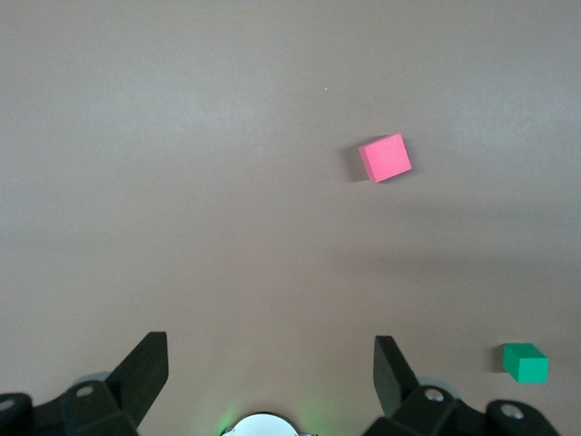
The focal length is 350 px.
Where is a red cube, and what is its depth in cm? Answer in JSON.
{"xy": [385, 157], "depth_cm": 55.0}
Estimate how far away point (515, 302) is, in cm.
64.6
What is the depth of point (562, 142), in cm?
58.7
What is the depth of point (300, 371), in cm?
69.2
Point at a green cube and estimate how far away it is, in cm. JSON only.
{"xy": [526, 362], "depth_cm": 61.4}
